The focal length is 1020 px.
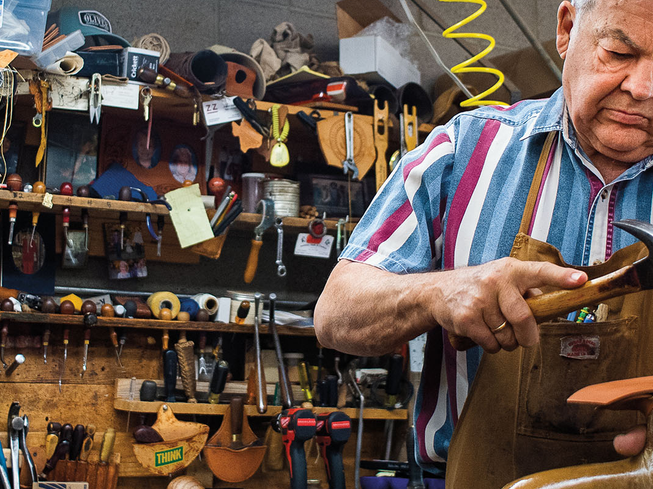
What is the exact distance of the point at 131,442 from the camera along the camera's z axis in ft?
10.4

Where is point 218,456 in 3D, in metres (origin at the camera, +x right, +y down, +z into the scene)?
(-0.33, 0.65, 3.17)

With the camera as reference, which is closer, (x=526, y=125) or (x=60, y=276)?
(x=526, y=125)

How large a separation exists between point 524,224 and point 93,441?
217 cm

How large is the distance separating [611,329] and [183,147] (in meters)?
2.39

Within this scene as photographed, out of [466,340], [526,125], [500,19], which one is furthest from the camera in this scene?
[500,19]

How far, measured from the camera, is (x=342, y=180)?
11.4 feet

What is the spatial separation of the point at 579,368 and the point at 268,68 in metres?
2.40

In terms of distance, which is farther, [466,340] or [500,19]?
[500,19]

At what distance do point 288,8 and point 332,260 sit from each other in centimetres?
98

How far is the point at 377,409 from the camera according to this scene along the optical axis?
336 cm

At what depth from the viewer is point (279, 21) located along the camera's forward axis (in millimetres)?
3748

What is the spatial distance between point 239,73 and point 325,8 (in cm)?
75

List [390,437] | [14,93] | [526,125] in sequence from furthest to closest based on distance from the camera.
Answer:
[390,437]
[14,93]
[526,125]

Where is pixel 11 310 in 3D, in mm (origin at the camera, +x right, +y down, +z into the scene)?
(-899, 188, 2941)

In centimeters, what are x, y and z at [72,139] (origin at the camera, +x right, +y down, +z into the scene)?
(-82, -34, 330)

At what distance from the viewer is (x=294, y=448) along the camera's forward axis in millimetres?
3032

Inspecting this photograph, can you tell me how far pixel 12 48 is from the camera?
9.39 feet

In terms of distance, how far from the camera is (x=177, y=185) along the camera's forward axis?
11.1ft

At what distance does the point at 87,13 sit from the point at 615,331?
7.91ft

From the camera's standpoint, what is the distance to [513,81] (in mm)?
3648

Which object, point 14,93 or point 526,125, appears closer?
point 526,125

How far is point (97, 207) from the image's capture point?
3.05 metres
